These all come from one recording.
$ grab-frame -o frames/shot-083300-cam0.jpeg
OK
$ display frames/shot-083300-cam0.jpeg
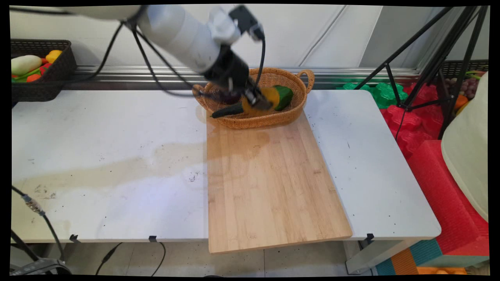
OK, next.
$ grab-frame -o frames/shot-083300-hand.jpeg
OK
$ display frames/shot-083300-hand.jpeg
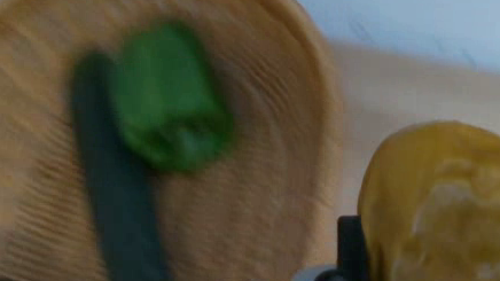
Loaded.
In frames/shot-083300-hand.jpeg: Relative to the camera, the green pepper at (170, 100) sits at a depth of 15.9 in.
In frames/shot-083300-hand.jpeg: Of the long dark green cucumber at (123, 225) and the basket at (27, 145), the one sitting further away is the basket.
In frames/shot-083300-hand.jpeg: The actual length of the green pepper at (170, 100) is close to 3.7 in.
